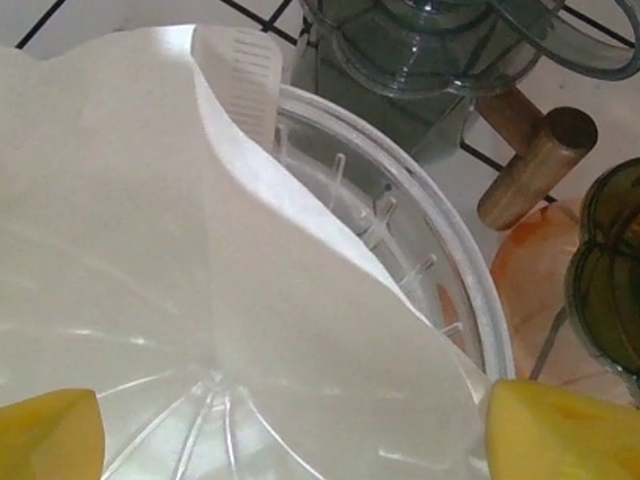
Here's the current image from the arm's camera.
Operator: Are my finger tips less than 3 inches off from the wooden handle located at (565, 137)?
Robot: no
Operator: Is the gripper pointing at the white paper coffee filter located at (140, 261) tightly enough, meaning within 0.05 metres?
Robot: yes
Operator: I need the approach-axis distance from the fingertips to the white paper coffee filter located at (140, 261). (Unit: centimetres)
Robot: Looks like 4.1 centimetres.
